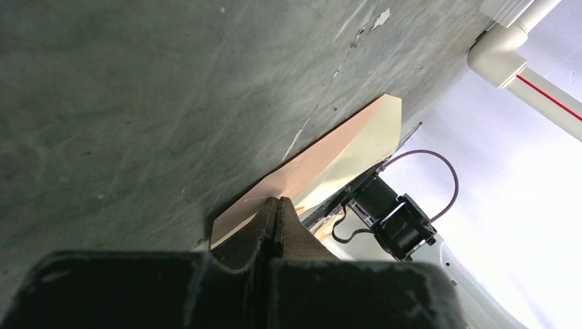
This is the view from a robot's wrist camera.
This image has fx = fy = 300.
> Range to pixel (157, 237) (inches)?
About 3.4 in
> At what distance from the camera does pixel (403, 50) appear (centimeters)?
About 12.9 cm
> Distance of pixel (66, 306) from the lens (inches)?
About 1.2 in
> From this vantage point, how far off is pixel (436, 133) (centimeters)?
About 70.7 cm
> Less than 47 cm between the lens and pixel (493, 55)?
Yep
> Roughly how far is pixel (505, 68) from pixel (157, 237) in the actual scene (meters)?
About 0.339 m
